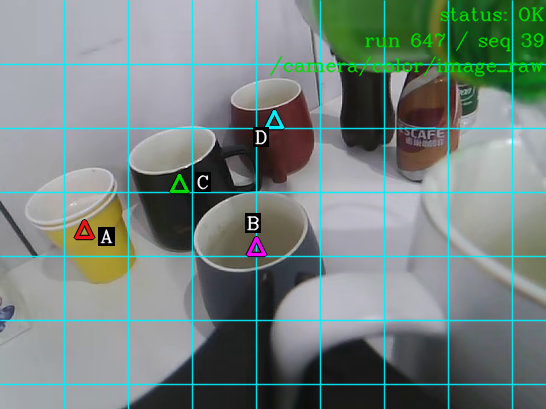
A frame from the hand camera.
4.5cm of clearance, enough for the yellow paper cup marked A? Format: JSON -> {"value": false}
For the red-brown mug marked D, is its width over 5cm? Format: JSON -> {"value": true}
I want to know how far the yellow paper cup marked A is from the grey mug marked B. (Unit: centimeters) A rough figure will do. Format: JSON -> {"value_cm": 14}
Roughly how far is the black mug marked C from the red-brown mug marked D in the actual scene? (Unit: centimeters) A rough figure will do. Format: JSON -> {"value_cm": 13}
